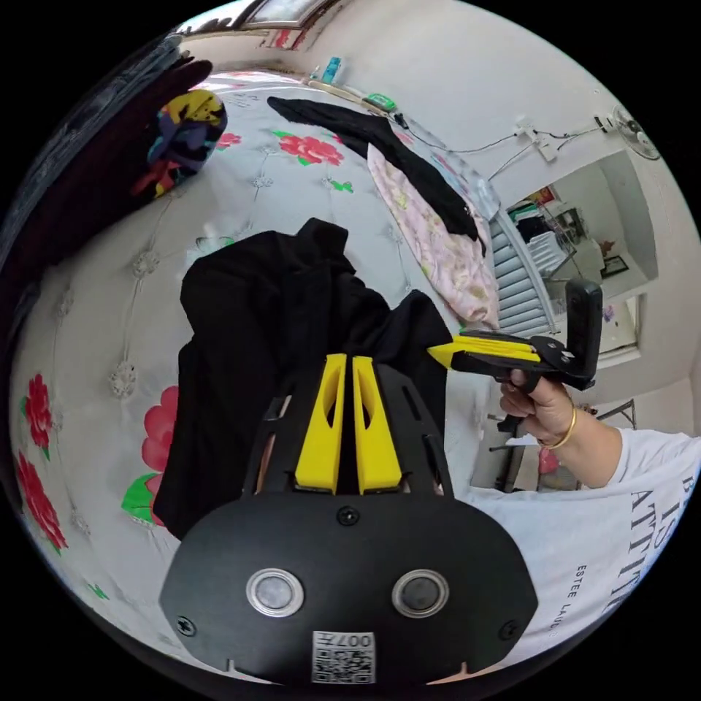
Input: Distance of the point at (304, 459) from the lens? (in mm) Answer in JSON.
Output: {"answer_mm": 65}
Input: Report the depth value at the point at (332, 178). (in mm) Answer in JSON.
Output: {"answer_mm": 254}
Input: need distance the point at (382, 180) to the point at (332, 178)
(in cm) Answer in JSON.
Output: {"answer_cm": 12.2}
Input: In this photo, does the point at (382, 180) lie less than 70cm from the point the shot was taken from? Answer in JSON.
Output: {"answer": true}
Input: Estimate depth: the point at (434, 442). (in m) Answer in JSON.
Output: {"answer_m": 0.073}
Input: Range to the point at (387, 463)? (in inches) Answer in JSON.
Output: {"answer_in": 2.6}
